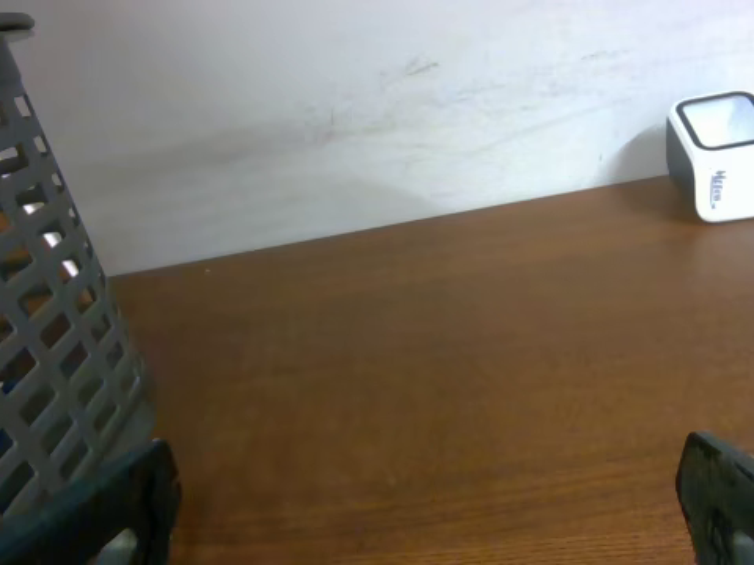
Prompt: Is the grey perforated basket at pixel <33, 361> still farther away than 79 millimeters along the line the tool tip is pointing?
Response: Yes

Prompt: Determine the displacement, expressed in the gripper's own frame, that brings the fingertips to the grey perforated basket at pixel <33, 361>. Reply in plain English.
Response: In the end effector's own frame, reaching the grey perforated basket at pixel <33, 361> takes a move of 22.6 centimeters to the left, 9.4 centimeters down and 16.6 centimeters forward.

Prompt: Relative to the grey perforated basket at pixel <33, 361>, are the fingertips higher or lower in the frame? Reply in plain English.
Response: In the frame, the fingertips appear lower than the grey perforated basket at pixel <33, 361>.

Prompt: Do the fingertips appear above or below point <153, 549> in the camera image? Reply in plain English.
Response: In the camera image, the fingertips are above point <153, 549>.

